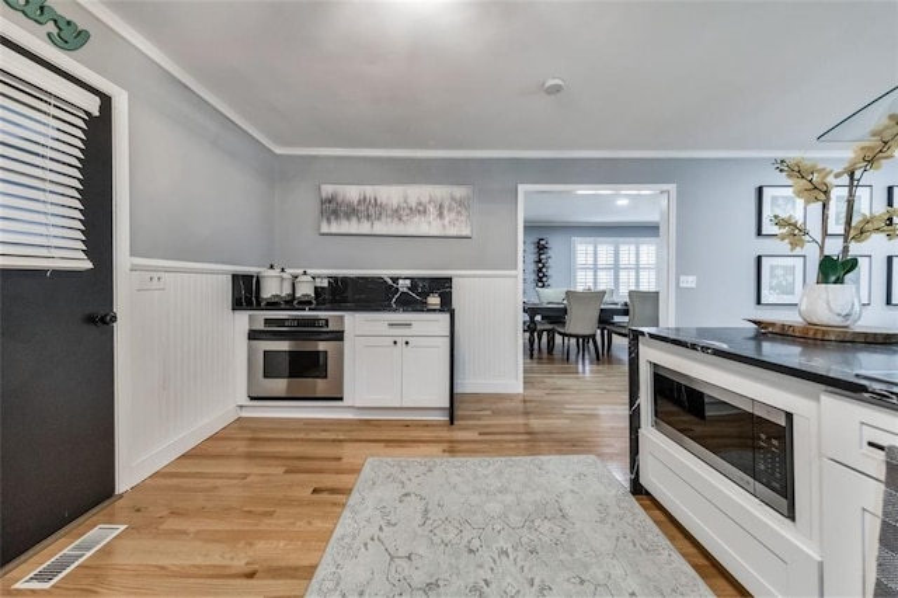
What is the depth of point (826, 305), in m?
1.44
